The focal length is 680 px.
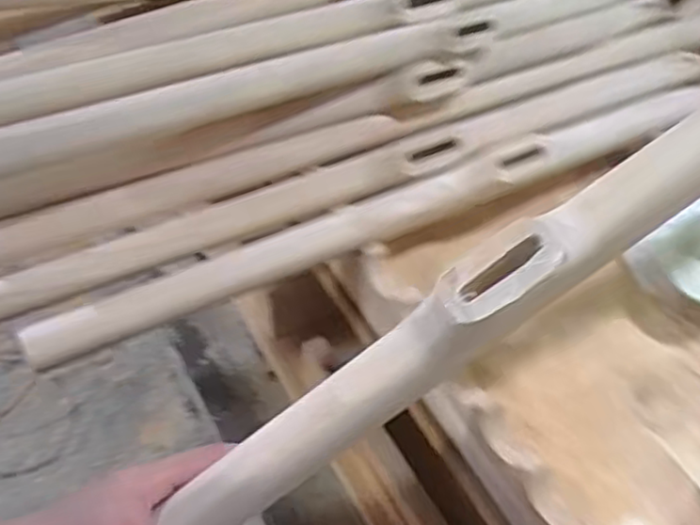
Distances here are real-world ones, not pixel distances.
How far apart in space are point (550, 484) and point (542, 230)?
18.8 centimetres

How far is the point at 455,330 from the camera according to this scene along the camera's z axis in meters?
0.327

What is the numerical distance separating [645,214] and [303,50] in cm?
31.9

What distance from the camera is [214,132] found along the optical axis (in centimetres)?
52.7

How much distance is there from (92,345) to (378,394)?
0.221 meters

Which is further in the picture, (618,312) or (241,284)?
(618,312)

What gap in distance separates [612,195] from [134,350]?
4.576ft

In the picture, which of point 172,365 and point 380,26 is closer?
point 380,26

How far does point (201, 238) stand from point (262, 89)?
126mm

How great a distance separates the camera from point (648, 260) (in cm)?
60.0

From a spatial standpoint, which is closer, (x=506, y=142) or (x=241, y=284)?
(x=241, y=284)

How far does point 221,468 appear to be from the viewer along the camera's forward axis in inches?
14.23

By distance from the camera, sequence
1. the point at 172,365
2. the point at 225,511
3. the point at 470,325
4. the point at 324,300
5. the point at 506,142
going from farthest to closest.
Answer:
1. the point at 172,365
2. the point at 324,300
3. the point at 506,142
4. the point at 225,511
5. the point at 470,325

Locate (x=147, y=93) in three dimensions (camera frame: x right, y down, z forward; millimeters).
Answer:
(-144, -120, 485)

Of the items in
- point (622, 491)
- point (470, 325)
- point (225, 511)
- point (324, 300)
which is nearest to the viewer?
point (470, 325)

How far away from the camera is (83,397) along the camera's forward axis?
1505 millimetres

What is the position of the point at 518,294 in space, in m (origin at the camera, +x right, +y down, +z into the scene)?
(0.080, 0.015, 0.321)

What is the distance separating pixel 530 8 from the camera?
0.653m

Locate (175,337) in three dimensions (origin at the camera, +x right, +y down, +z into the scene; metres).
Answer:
(-0.193, 0.083, 0.755)

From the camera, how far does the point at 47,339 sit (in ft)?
1.479

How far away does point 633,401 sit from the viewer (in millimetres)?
527

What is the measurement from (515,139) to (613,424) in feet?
0.786

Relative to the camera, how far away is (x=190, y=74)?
518mm
